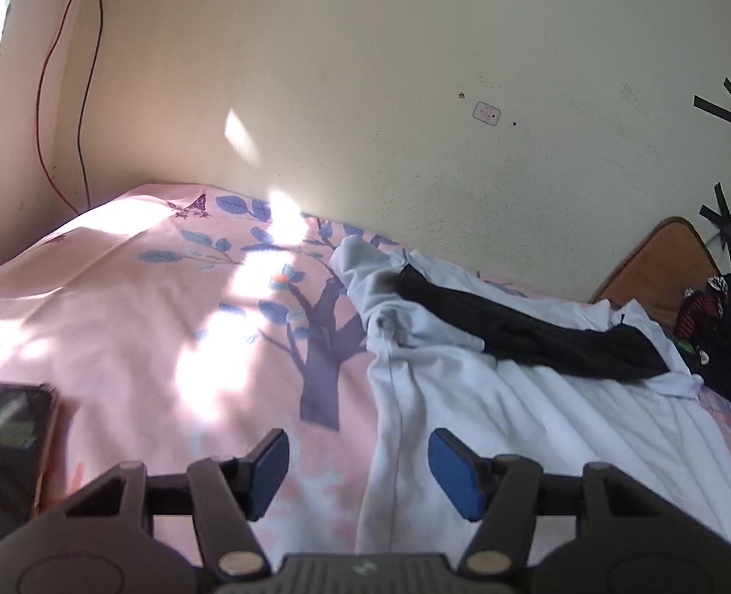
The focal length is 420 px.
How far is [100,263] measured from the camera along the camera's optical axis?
0.30 metres

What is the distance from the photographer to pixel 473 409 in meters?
0.26

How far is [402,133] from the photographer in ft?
1.62

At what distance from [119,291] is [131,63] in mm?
349

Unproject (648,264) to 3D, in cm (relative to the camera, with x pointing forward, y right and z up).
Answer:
(56.1, 45.1, 6.3)

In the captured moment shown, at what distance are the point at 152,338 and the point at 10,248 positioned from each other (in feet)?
1.16

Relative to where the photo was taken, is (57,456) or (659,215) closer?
(57,456)

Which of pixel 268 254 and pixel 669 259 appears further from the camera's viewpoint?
pixel 669 259

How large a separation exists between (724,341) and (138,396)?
0.68 meters

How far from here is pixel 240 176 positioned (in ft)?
1.67

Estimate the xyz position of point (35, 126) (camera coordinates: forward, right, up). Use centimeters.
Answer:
(37.2, -41.0, 23.0)

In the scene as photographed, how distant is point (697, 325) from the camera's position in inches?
19.30

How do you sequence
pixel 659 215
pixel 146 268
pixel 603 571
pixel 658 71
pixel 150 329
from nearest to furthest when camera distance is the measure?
pixel 603 571 < pixel 150 329 < pixel 146 268 < pixel 658 71 < pixel 659 215

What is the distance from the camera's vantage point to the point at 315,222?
1.758 feet

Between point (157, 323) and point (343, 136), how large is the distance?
33.8 cm

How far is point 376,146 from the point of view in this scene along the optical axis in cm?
50.0

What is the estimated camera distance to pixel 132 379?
0.21 metres

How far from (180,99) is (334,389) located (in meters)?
0.43

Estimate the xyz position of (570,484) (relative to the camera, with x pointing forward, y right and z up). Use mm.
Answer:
(83, 49, -43)

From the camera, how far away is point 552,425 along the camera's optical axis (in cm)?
26.9

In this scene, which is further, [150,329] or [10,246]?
[10,246]

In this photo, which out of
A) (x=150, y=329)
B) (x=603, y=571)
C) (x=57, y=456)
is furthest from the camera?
(x=150, y=329)

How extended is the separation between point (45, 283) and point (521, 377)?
0.38 metres
